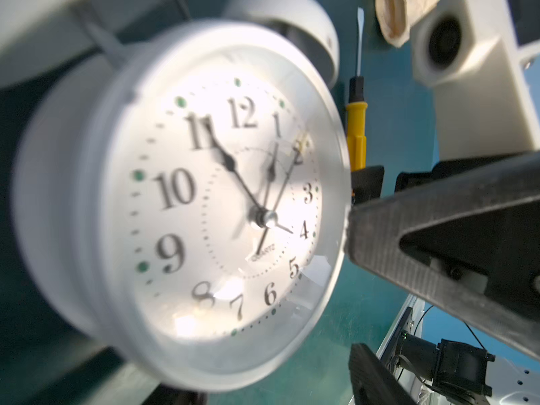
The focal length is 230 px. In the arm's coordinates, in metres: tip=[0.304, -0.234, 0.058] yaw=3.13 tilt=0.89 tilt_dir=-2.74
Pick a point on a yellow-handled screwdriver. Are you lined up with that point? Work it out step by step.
Yellow-handled screwdriver: pixel (356, 133)
Spot straight below the gripper: (281, 345)
Offset right in the picture ~ 0.129 m
Offset up in the picture ~ 0.102 m
Picture right, in the arm's axes = (cos(yaw), sin(yaw)) = (cos(3.13), sin(3.13)) = (-1.000, 0.012)
Picture up, in the arm's axes = (-sin(yaw), cos(yaw)) = (-0.012, -1.000)
Move = offset right * picture right + offset up * picture up = 0.129 * (-1.000, 0.012) + 0.102 * (-0.012, -1.000) = (-0.130, -0.100) m
New position = tip + move = (0.304, -0.234) + (-0.130, -0.100) = (0.174, -0.334) m
Distance to move = sqrt((-0.130)**2 + (-0.100)**2) = 0.164 m
Lined up (within 0.02 m)? 0.164 >= 0.02, so no
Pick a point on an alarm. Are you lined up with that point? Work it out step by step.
Alarm: pixel (207, 210)
Spot straight below the gripper: (281, 345)
Offset right in the picture ~ -0.027 m
Offset up in the picture ~ 0.056 m
Picture right, in the arm's axes = (cos(yaw), sin(yaw)) = (cos(3.13), sin(3.13)) = (-1.000, 0.012)
Picture up, in the arm's axes = (-sin(yaw), cos(yaw)) = (-0.012, -1.000)
Move = offset right * picture right + offset up * picture up = -0.027 * (-1.000, 0.012) + 0.056 * (-0.012, -1.000) = (0.026, -0.056) m
New position = tip + move = (0.304, -0.234) + (0.026, -0.056) = (0.330, -0.290) m
Distance to move = sqrt(0.026**2 + (-0.056)**2) = 0.062 m
Lined up (within 0.02 m)? 0.062 >= 0.02, so no
